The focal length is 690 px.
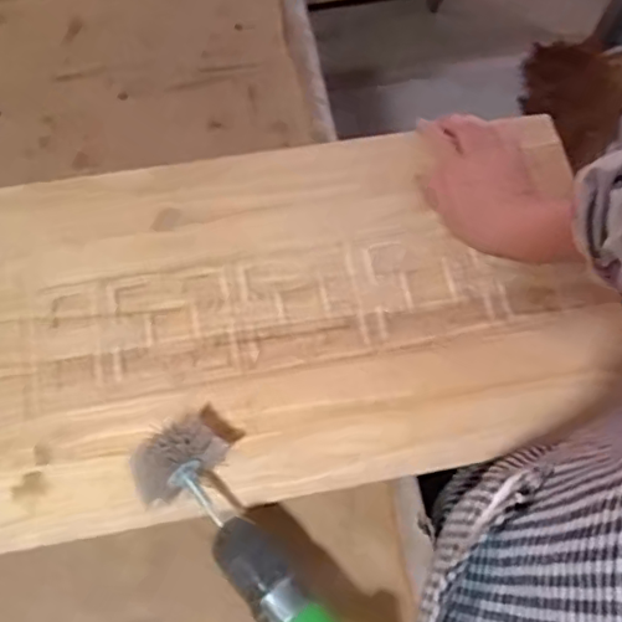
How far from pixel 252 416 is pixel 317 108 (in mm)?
338

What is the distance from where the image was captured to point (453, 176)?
64.2cm

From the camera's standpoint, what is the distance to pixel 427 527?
57.2 centimetres

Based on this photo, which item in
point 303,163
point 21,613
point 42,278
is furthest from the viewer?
point 303,163

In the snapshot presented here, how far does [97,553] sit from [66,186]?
1.073 ft

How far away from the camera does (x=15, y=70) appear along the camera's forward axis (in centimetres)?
68.5

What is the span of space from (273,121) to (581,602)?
551 mm

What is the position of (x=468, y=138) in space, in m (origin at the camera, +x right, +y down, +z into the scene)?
(0.147, -0.161, 0.647)

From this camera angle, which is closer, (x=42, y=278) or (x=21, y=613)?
(x=21, y=613)

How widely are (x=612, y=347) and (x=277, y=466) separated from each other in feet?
1.021

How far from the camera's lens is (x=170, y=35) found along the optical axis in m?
0.716

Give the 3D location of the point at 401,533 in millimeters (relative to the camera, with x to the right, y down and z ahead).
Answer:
(74, 181, 565)

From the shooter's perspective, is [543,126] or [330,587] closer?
[330,587]

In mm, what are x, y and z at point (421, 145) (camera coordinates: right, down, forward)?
(107, -160, 670)

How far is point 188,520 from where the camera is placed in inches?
21.51

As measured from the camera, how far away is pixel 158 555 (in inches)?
21.27

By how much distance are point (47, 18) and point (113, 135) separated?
14.2 cm

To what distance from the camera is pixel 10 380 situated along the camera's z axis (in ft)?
1.895

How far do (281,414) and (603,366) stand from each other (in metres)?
0.283

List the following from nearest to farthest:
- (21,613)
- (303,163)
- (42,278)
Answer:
(21,613) → (42,278) → (303,163)

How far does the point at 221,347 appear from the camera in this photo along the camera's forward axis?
0.602 meters

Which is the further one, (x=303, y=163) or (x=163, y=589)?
(x=303, y=163)

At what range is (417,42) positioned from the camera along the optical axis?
1.796 meters
